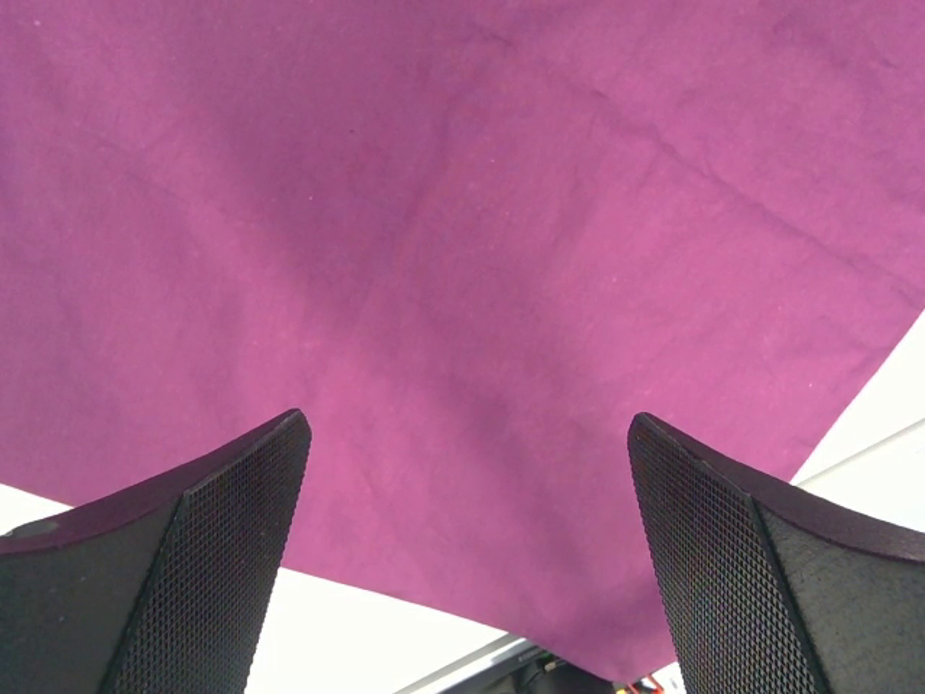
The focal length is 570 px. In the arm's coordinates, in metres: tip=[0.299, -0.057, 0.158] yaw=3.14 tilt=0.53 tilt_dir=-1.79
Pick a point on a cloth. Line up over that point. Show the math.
Cloth: pixel (470, 230)
Going straight down, the gripper lands at: (434, 292)
Offset right in the picture: about 0.018 m
Offset up in the picture: about 0.031 m
Picture right, in the arm's axes = (cos(yaw), sin(yaw)) = (cos(3.14), sin(3.14)) = (-1.000, 0.002)
Picture up, in the arm's axes = (-sin(yaw), cos(yaw)) = (-0.002, -1.000)
Move = offset right * picture right + offset up * picture up = 0.018 * (-1.000, 0.002) + 0.031 * (-0.002, -1.000) = (-0.018, -0.031) m
Goal = tip + move = (0.299, -0.057) + (-0.018, -0.031) = (0.281, -0.088) m
Length of the move = sqrt((-0.018)^2 + (-0.031)^2) = 0.036 m
Lined up to begin with (within 0.02 m)? 0.036 >= 0.02, so no
